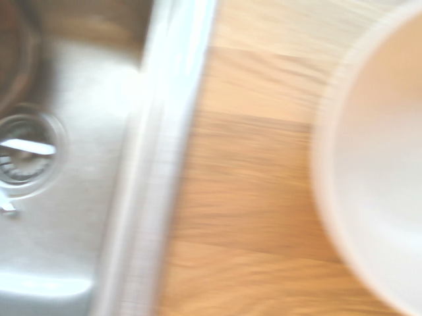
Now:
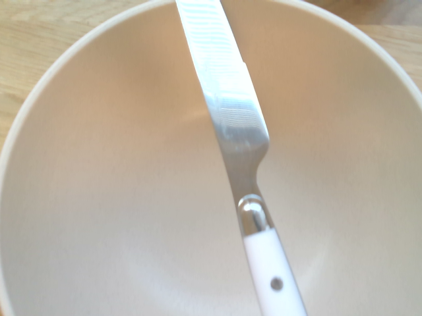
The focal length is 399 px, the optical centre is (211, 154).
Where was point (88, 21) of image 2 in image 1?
out of view
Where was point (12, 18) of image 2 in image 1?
out of view
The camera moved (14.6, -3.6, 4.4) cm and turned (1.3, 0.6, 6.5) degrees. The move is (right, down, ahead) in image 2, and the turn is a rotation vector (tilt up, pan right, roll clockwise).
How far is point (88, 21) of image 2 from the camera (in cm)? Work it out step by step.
In image 1: out of view, so can't triangulate
Depth ≈ 26.2 cm
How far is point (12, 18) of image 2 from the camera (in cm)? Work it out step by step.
In image 1: out of view, so can't triangulate
Depth ≈ 26.4 cm
